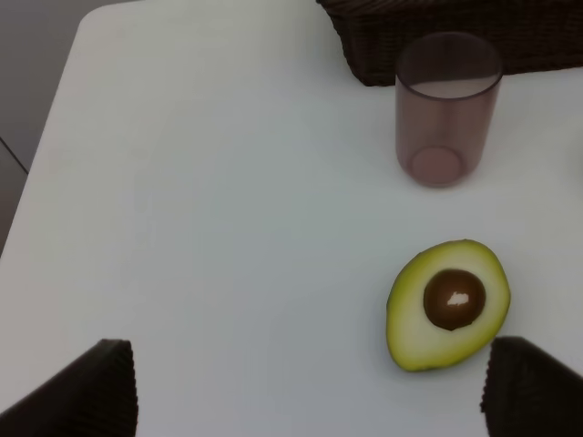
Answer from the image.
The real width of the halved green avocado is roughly 7 cm.
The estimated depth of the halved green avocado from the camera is 29 cm.
